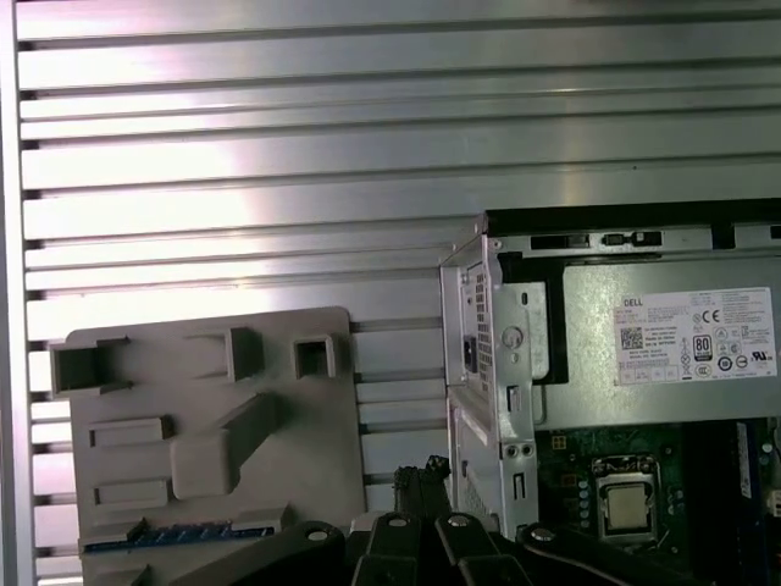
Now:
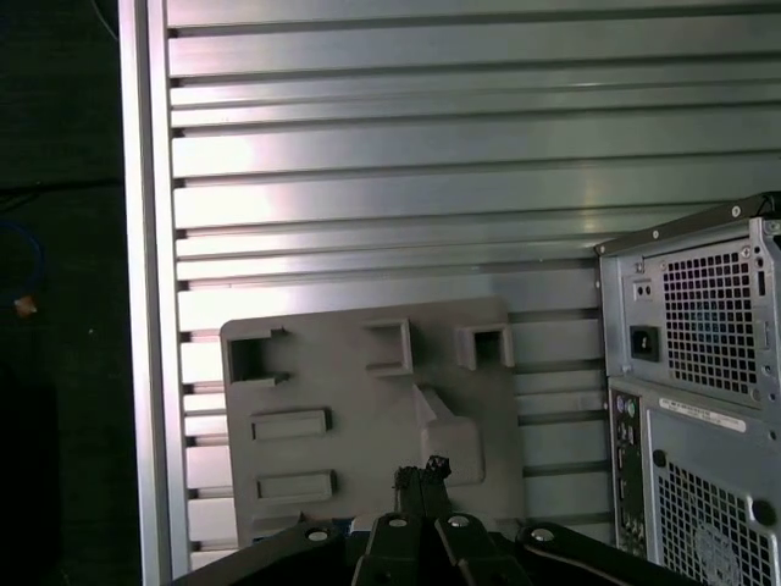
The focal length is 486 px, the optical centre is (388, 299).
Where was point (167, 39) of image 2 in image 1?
[17, 52]
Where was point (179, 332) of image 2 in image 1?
[28, 341]
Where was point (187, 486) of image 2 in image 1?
[33, 493]
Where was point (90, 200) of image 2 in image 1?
hidden
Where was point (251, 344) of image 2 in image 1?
[92, 353]
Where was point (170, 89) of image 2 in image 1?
[20, 102]
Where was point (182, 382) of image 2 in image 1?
[30, 390]
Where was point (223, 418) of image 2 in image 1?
[68, 425]
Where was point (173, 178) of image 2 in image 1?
[23, 190]
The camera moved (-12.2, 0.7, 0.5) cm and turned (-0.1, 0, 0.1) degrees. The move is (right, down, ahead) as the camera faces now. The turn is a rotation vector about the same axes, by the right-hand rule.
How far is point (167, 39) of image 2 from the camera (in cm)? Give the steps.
In image 1: (17, 52)
Lens distortion: small
Without the rotation = (17, 52) rotated by (0.1, 0, -0.1) degrees = (16, 52)
Parallax in x = 16 - 167 = -151 px
Pixels from centre = 16 - 388 = -372 px
Depth = (focal length × move right - pixels from centre × move ahead) / parallax = (486 × (-12.2) - (-372) × 0.5) / (-151) = (-5929.2 - (-186)) / (-151) = -5743.2 / (-151) = 38.0 cm
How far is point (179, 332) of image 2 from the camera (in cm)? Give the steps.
In image 1: (28, 341)
Lens distortion: small
Without the rotation = (28, 341) rotated by (0.1, 0, -0.1) degrees = (28, 341)
Parallax in x = 28 - 179 = -151 px
Pixels from centre = 28 - 388 = -360 px
Depth = (focal length × move right - pixels from centre × move ahead) / parallax = (486 × (-12.2) - (-360) × 0.5) / (-151) = (-5929.2 - (-180)) / (-151) = -5749.2 / (-151) = 38.1 cm
